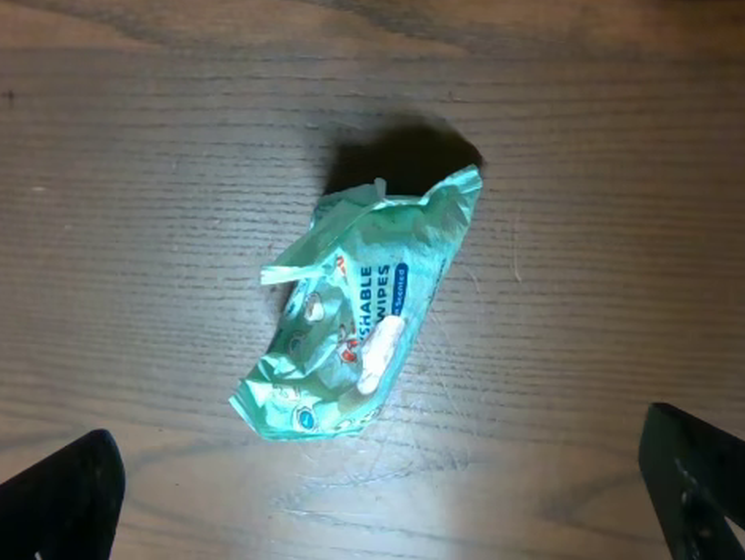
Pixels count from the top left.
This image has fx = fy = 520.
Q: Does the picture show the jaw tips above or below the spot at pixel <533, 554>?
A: above
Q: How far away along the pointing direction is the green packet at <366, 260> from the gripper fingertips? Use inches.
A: 2.8 inches
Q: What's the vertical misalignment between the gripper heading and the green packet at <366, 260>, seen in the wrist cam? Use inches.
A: up by 0.4 inches
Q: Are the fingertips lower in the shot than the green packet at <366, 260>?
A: yes
